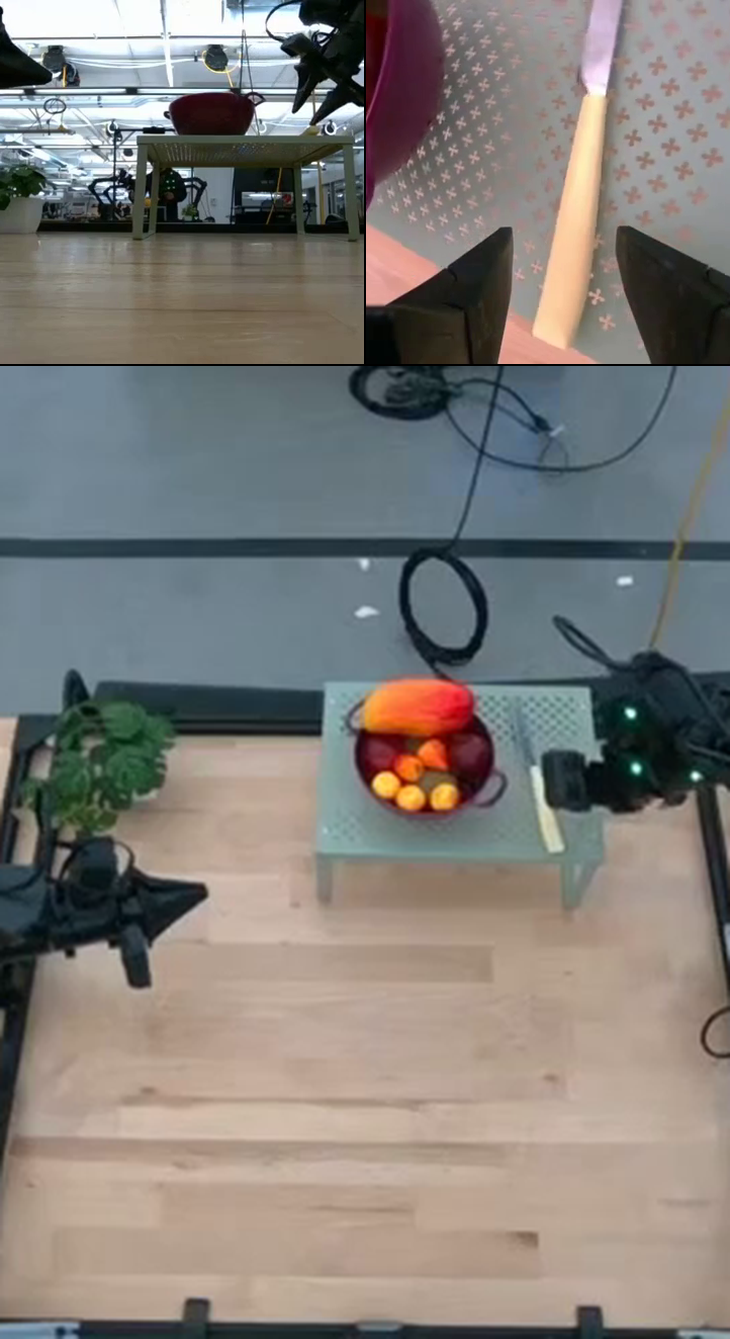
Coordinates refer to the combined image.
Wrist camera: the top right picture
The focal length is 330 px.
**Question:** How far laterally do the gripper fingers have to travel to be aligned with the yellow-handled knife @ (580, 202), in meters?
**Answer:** 0.010 m to the right.

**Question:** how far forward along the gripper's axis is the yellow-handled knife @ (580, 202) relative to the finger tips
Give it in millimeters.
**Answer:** 35 mm.

